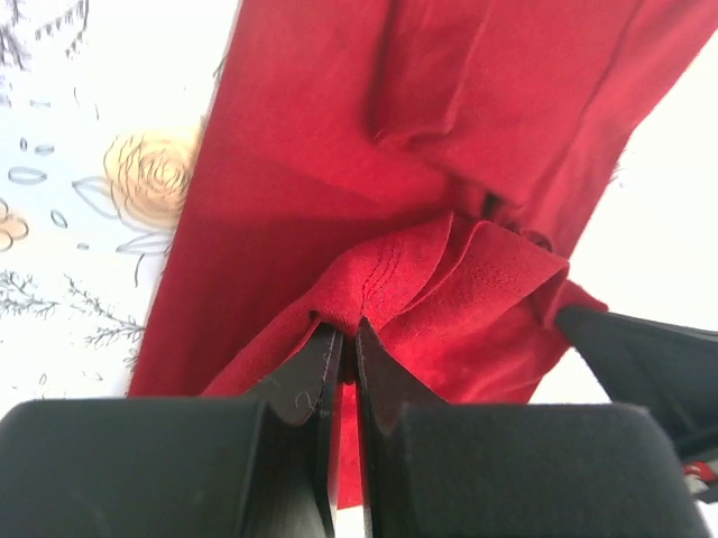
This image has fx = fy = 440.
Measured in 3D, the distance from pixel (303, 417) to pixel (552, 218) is 8.9 inches.
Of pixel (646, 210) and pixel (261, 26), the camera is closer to pixel (261, 26).
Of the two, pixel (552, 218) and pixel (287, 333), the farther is pixel (552, 218).
